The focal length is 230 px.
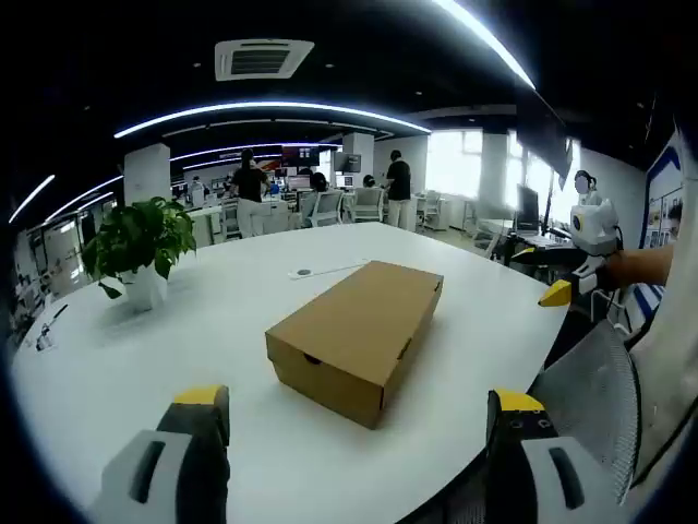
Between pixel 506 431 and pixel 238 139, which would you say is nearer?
pixel 506 431

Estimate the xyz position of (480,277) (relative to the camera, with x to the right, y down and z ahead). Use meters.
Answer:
(0.382, -0.022, 0.658)

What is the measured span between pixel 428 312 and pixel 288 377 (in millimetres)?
220

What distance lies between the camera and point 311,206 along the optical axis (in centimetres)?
261.5

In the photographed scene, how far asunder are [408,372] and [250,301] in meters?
0.383

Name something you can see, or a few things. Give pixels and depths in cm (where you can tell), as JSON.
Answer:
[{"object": "closed brown cardboard shoe box", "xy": [358, 334], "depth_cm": 26.1}, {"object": "potted green plant", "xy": [136, 246]}, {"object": "small disc", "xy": [304, 272], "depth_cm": 65.5}, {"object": "white round table", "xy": [218, 294], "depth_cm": 52.1}]

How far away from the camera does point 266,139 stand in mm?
5027

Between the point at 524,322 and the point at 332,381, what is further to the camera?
the point at 524,322

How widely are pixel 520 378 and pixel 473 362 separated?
0.092 meters

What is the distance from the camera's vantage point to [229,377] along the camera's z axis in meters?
0.290

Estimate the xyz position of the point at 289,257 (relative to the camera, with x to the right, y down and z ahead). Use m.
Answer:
(-0.248, -0.097, 0.780)

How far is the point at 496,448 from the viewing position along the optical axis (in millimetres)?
57

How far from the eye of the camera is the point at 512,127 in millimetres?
2941

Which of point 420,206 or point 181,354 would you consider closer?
point 181,354

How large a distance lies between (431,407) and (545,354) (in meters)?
0.285

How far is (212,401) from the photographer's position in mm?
78

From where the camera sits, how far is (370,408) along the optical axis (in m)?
0.217

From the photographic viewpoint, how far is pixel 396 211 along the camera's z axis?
3.594 metres
